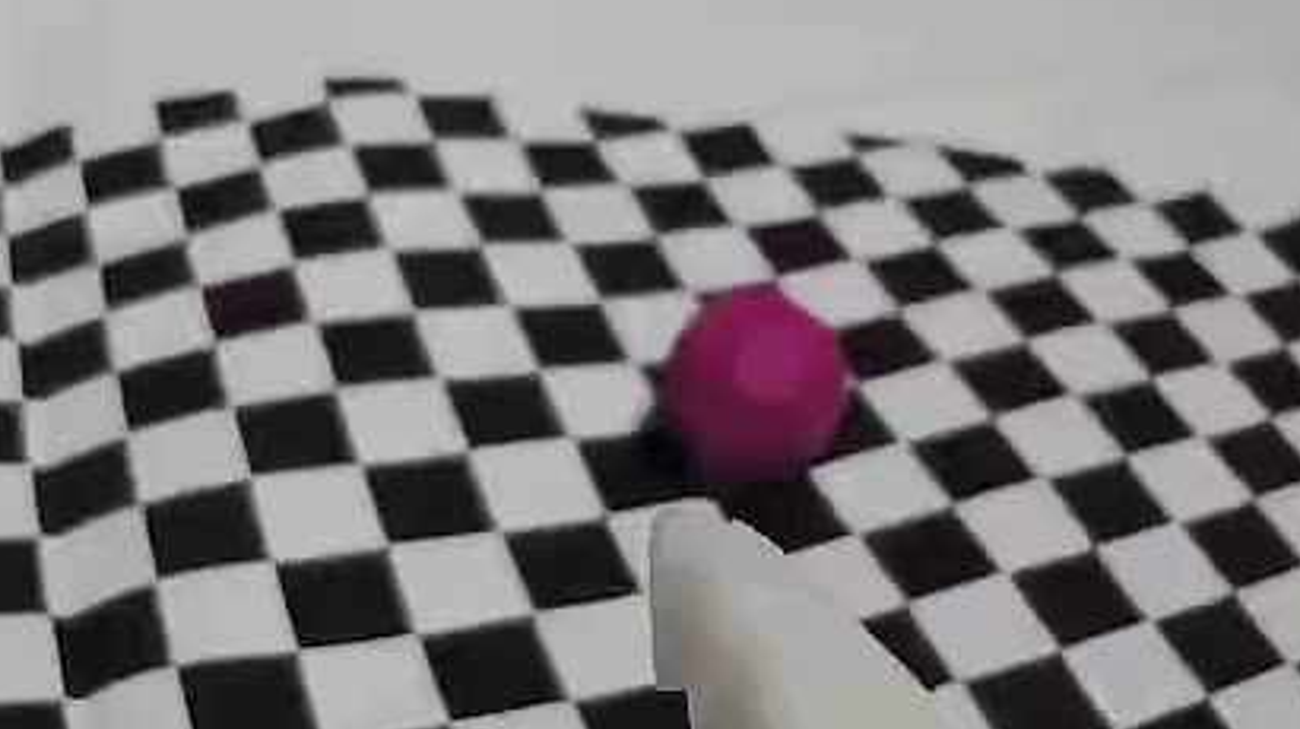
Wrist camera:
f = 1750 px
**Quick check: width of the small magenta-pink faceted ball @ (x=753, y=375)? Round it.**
3 cm

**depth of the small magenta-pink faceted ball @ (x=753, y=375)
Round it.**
30 cm

